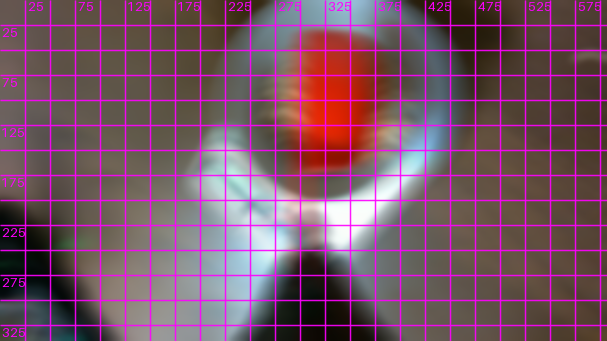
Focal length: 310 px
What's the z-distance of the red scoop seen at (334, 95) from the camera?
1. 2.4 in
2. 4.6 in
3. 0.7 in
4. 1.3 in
2

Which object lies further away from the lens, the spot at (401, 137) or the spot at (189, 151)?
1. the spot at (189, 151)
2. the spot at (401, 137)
1

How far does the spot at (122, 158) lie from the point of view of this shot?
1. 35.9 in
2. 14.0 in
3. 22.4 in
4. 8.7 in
2

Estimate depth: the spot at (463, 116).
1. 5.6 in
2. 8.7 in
2

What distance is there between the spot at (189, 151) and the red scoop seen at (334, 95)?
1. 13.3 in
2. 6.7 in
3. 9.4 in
3

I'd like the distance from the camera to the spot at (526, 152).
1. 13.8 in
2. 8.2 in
2

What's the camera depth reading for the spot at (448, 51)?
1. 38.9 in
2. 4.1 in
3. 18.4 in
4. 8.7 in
4

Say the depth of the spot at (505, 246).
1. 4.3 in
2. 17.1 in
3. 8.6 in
3

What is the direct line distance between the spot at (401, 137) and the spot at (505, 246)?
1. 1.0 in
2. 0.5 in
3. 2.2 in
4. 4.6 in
4

